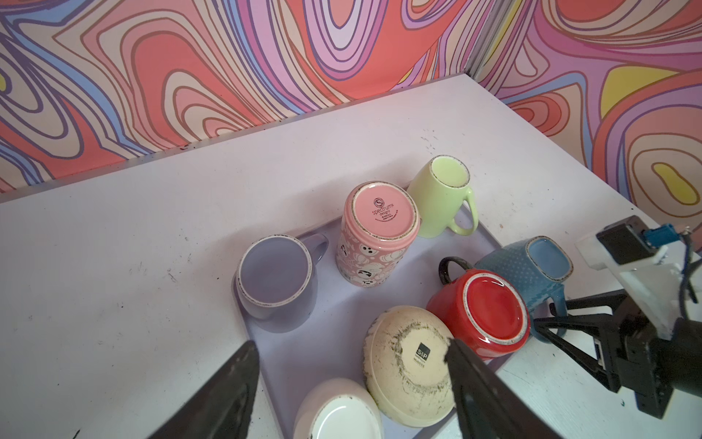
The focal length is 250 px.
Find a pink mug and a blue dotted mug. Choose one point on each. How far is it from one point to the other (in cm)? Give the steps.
Pink mug: pixel (381, 217), depth ~ 26.9 cm
Blue dotted mug: pixel (532, 262), depth ~ 27.3 cm
Difference in the image plane ~ 17.5 cm
Depth difference = 27.3 - 26.9 = 0.4 cm
Straight-line distance = sqrt(difference in the image plane**2 + depth difference**2) = sqrt(17.5**2 + 0.4**2) = 17.5 cm
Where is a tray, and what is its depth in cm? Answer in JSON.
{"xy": [313, 354], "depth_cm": 29.0}
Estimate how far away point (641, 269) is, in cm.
21.2
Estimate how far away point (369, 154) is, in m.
0.484
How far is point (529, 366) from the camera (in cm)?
31.7
